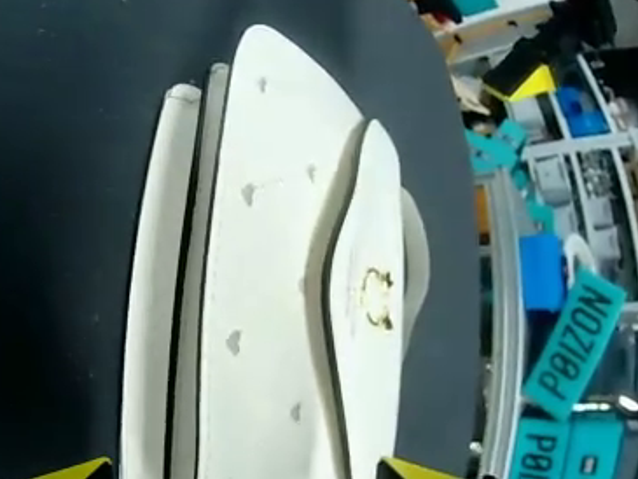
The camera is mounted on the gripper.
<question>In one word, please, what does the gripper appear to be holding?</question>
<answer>Nothing</answer>
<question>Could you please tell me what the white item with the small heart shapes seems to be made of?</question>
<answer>Leather or imitation leather</answer>
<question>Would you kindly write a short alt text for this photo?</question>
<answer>A white bag-like item with small hearts and a gold-coloured emblem lies on a dark surface beside cluttered shelves and teal tags.</answer>
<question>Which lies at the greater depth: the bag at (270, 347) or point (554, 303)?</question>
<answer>point (554, 303)</answer>
